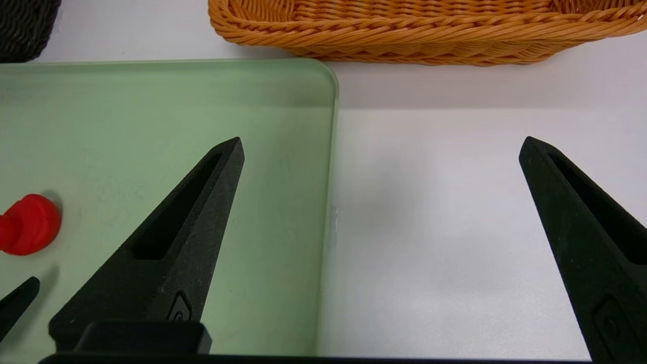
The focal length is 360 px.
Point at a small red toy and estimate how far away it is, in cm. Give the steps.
Location: (22, 230)
Edges: (24, 197), (24, 255)
Size in the image = 255 - 197 = 58 px
True size ≈ 4.6 cm
Depth = focal length · true size / size in the image = 360 · 4.6 / 58 = 28.6 cm
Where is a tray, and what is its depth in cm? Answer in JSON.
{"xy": [103, 129], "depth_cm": 33.5}
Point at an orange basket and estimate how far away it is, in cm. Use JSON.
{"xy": [272, 10], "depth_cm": 31.1}
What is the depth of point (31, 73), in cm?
36.2
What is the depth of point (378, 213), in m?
0.284
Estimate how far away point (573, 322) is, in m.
0.245
